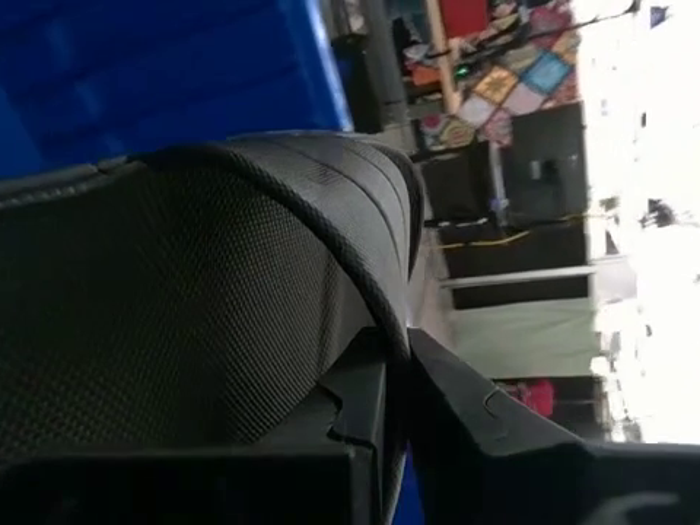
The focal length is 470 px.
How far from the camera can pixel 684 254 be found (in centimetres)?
408.3

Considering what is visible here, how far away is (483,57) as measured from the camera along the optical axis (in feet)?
9.508

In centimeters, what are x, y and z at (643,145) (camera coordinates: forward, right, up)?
(409.2, 254.9, 101.8)

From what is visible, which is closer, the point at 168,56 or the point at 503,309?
the point at 168,56

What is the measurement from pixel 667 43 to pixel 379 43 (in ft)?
9.236

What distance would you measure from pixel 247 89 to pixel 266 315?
153 mm

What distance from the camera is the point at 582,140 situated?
2675 mm

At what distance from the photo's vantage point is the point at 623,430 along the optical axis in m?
4.240

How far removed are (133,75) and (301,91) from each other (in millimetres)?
98

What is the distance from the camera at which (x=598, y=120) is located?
412.3cm

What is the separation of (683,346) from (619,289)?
0.771 metres

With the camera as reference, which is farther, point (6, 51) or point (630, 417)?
point (630, 417)

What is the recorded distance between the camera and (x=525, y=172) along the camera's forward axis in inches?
110.93

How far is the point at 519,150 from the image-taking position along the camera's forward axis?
2.789 meters

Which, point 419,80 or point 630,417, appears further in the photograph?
point 630,417

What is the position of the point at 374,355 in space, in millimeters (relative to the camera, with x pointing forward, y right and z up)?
(89, 4, -18)

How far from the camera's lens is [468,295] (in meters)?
5.162
